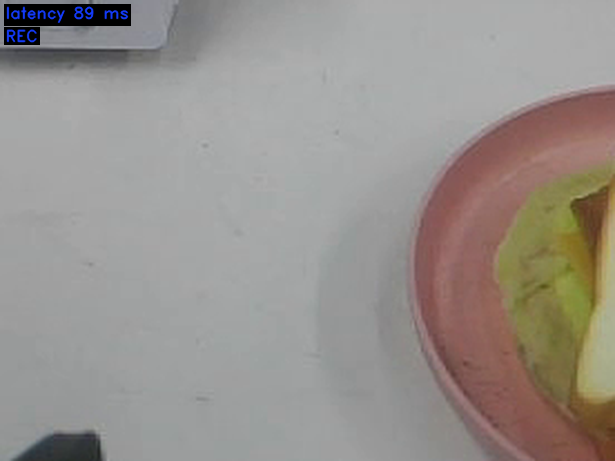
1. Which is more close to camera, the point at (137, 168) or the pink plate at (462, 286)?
The pink plate at (462, 286).
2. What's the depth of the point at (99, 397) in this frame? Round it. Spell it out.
Seventeen inches.
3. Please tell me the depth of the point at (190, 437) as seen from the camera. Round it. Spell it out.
Sixteen inches.
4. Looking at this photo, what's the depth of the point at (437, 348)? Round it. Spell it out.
Sixteen inches.
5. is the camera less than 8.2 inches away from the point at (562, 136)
Nope.
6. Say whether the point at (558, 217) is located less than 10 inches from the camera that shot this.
Nope.
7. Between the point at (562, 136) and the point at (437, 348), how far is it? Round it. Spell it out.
Five inches.
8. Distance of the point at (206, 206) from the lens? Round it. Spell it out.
Nineteen inches.
